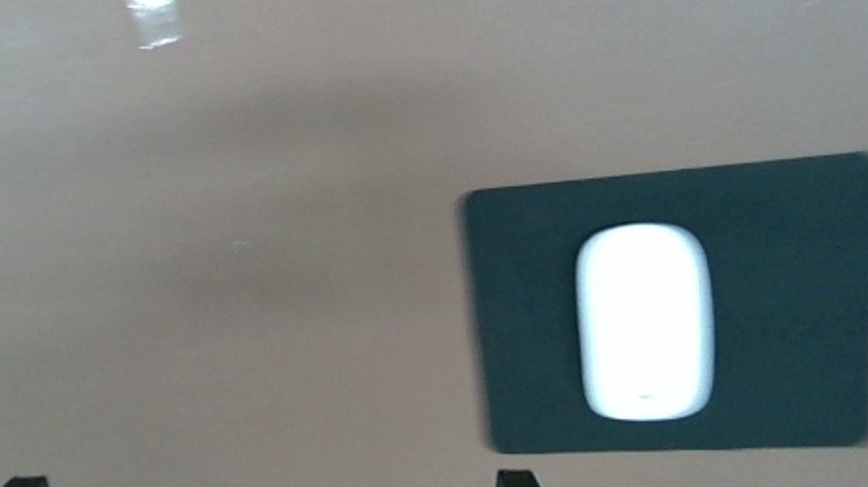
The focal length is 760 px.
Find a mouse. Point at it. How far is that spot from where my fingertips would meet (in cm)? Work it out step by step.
Where the fingertips would meet: pixel (277, 486), depth ≈ 16.4 cm
Mouse: pixel (643, 276), depth ≈ 39.3 cm
Forward = object depth - fingertip depth = 39.3 - 16.4 = 22.9 cm
Right of the fingertips ≈ 17.7 cm
Down from the fingertips ≈ -2.3 cm
Distance = √(forward² + right² + down²) = √(22.9² + 17.7² + (-2.3)²) = 29.0 cm
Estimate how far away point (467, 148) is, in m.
0.399
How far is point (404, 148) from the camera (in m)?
0.406
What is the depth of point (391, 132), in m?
0.406
